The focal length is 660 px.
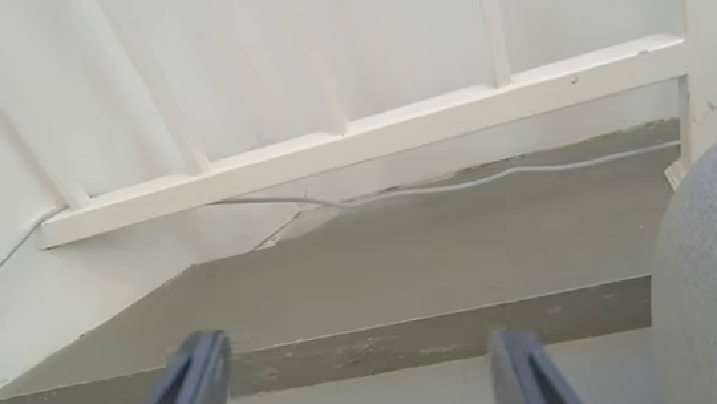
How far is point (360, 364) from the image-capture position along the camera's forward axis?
30.46 inches

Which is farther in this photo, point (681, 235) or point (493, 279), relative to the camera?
point (493, 279)

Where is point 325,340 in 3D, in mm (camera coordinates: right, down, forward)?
(-38, 167, 764)

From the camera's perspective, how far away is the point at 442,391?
2.365ft

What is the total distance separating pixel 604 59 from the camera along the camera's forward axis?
2.363 ft

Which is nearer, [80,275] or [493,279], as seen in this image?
[493,279]

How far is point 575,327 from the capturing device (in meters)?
0.712

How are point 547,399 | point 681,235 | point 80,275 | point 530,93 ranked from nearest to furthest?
1. point 547,399
2. point 681,235
3. point 530,93
4. point 80,275

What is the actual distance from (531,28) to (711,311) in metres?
0.651

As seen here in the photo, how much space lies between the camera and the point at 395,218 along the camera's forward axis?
94.9 centimetres

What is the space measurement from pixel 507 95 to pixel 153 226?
22.27 inches

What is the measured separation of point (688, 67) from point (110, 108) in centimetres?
72.5

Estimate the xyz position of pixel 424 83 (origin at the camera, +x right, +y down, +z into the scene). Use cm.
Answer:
(9.8, -17.1, 99.6)

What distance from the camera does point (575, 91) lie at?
72.3 cm

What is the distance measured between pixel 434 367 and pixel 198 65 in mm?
564

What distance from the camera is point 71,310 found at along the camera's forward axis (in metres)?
0.943

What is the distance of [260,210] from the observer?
42.23 inches

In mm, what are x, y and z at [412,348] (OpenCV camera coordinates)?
(65, 174, 755)

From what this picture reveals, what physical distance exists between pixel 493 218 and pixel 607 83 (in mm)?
226

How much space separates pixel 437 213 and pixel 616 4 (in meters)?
0.356

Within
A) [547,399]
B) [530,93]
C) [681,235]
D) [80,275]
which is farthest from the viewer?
[80,275]

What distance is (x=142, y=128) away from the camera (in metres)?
0.960
